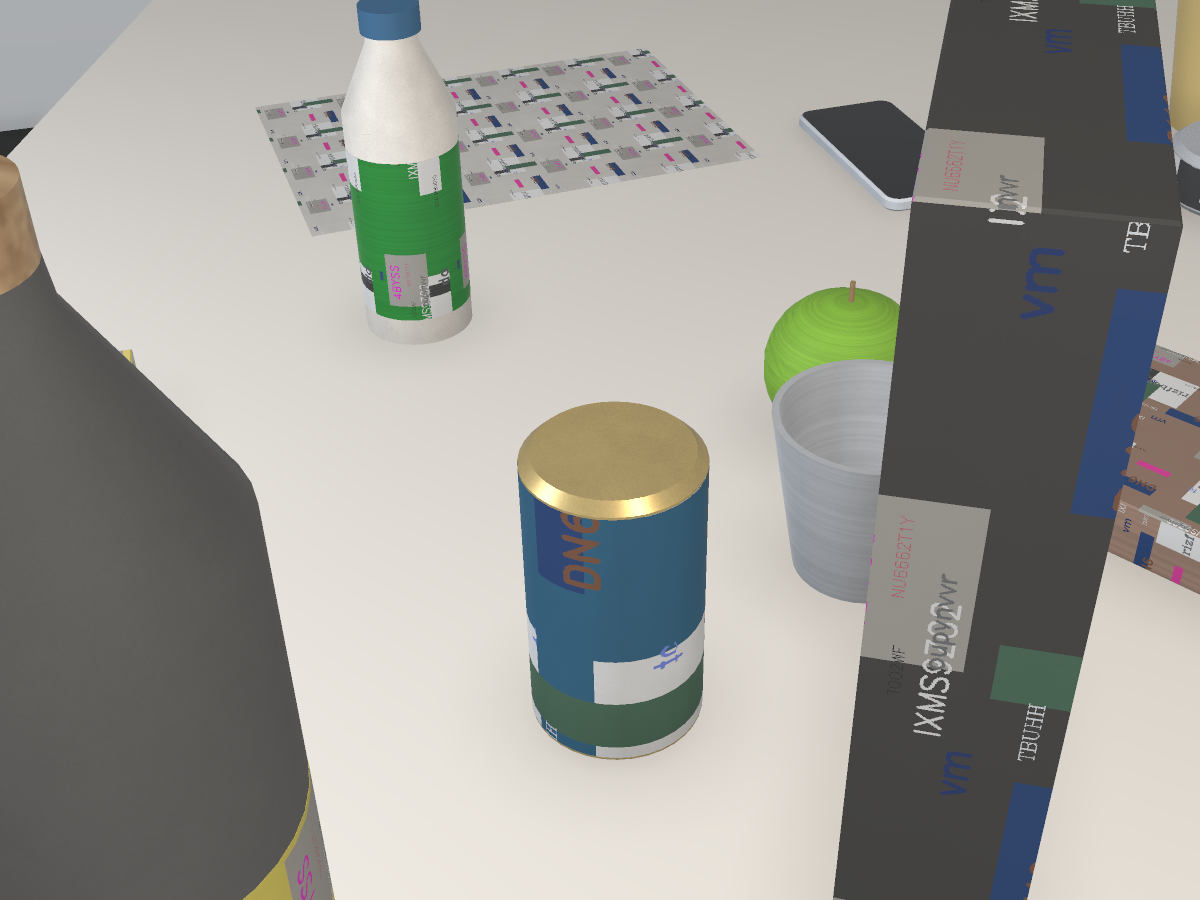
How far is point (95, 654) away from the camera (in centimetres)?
27.1

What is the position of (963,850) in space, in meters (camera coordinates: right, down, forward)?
(0.095, 0.105, 0.394)

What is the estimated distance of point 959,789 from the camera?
381mm

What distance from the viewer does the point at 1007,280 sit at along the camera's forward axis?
0.297 metres

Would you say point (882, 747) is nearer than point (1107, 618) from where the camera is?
Yes

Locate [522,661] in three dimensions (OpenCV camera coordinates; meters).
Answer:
(-0.031, 0.085, 0.605)

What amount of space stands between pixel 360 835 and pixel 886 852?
0.212 meters

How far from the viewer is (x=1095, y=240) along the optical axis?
0.945 feet

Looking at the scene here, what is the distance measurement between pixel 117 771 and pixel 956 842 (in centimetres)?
21.8

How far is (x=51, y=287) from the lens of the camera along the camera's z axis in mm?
271

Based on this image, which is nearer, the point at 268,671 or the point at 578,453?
the point at 268,671

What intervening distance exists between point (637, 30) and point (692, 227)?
334 millimetres

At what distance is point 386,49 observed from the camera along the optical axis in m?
0.724

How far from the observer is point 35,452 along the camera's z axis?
10.39 inches

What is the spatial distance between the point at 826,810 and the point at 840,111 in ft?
1.991

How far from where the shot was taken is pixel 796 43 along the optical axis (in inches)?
45.18

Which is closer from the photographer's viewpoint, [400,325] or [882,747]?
[882,747]
